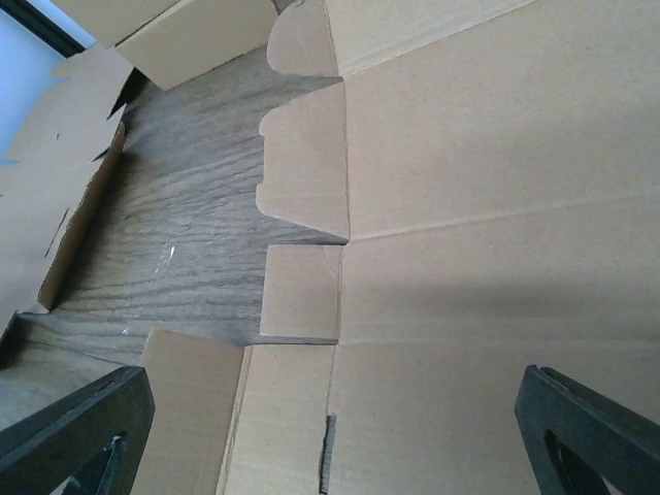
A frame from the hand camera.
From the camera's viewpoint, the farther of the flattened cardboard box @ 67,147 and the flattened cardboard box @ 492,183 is the flattened cardboard box @ 67,147.
